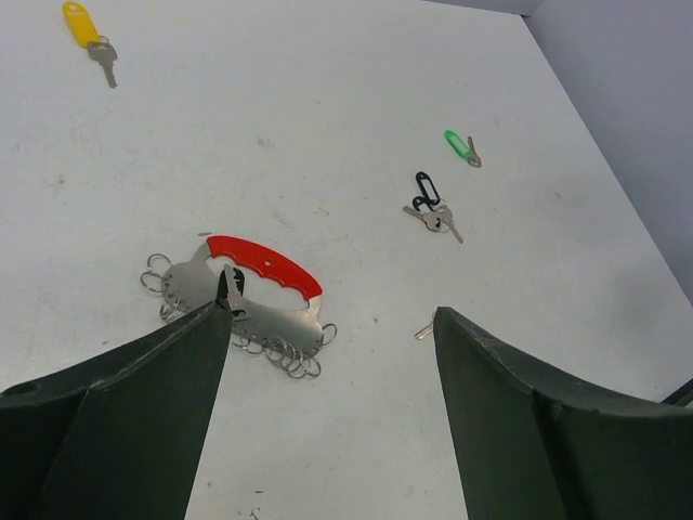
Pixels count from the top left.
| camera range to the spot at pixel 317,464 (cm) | 36 |
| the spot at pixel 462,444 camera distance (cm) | 11 |
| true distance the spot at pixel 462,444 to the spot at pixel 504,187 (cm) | 54 |
